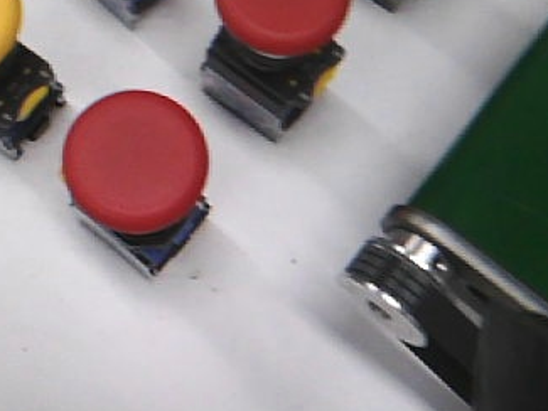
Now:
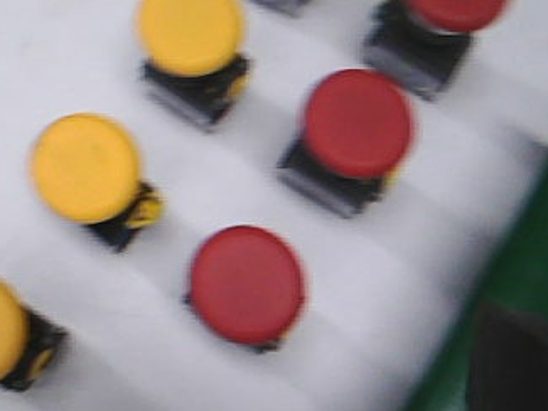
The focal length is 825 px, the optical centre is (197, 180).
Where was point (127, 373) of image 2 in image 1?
hidden
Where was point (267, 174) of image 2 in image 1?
out of view
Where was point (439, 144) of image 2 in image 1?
out of view
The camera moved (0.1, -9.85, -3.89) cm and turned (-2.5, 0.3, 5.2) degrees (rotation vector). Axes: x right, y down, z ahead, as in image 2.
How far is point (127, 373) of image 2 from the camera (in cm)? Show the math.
Match in image 1: hidden, so can't triangulate
Depth by eye: about 33.2 cm
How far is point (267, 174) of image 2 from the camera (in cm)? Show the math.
Match in image 1: out of view, so can't triangulate
Depth by eye: about 34.9 cm
